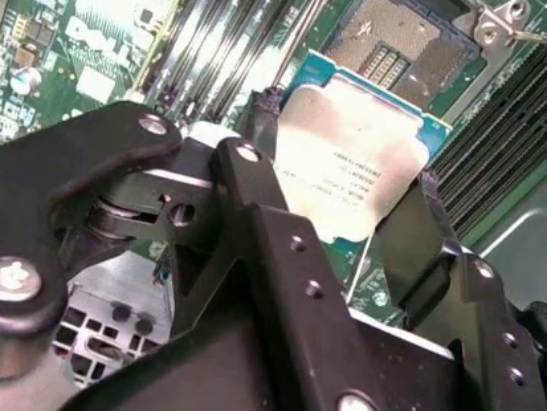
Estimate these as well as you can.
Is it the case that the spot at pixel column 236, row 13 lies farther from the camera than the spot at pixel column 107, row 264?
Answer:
no
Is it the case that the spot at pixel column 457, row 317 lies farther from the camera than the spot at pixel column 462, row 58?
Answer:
no
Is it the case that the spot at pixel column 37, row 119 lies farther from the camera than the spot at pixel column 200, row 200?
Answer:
yes
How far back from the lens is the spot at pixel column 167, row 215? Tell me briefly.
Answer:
Close to 0.107 m.
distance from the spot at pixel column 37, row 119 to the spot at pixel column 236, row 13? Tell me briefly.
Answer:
The distance is about 0.100 m.
